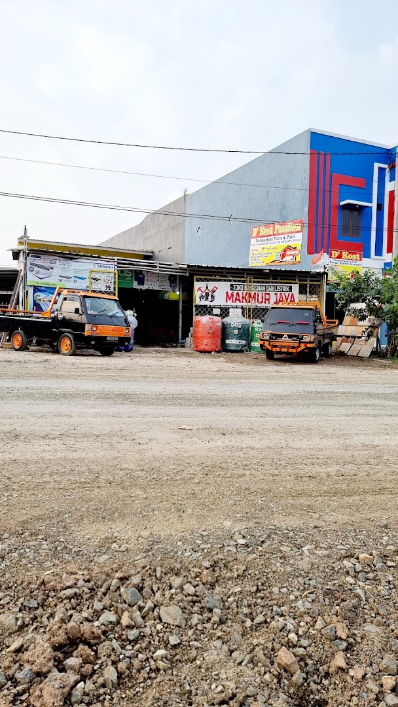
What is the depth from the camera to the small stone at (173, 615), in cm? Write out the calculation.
Opposite edges: (159, 616), (183, 616)
Physical span across the view ≈ 12.0 cm
Span in pixels = 183 − 159 = 24 px
Focal length ≈ 490 px
Depth = focal length × physical span ÷ span in pixels = 490 × 12.0 ÷ 24 = 245.0 cm
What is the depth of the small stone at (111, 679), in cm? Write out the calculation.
Opposite edges: (108, 665), (114, 689)
Physical span across the view ≈ 10.3 cm
Span in pixels = √((114 − 108)² + (689 − 665)²) = 25 px
Depth = focal length × physical span ÷ span in pixels = 490 × 10.3 ÷ 25 = 201.9 cm
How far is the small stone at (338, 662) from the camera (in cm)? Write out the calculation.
Opposite edges: (339, 651), (339, 670)
Physical span across the view ≈ 8.4 cm
Span in pixels = 670 − 651 = 19 px
Depth = focal length × physical span ÷ span in pixels = 490 × 8.4 ÷ 19 = 216.6 cm
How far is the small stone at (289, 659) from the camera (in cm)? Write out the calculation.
Opposite edges: (278, 651), (298, 670)
Physical span across the view ≈ 12.2 cm
Span in pixels = √((298 − 278)² + (670 − 651)²) = 28 px
Depth = focal length × physical span ÷ span in pixels = 490 × 12.2 ÷ 28 = 213.5 cm
